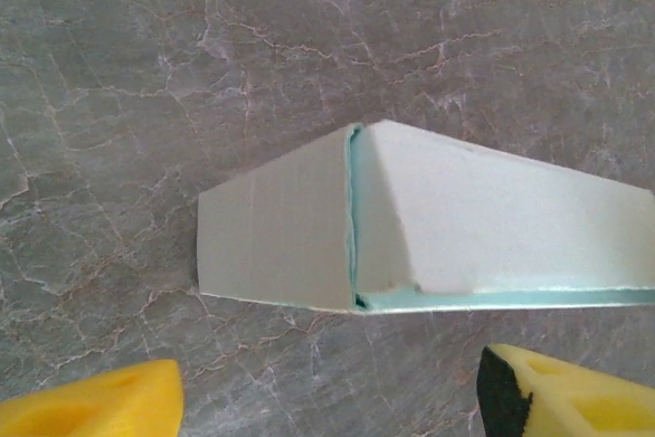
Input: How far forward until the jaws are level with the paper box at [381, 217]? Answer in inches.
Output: Looks like 0.4 inches.
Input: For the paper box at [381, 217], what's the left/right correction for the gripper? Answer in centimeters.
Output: Roughly 1.0 centimeters to the right.
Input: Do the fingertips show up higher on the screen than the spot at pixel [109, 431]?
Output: Yes.
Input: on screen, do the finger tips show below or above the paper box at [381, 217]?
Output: In the photo, the finger tips are below the paper box at [381, 217].
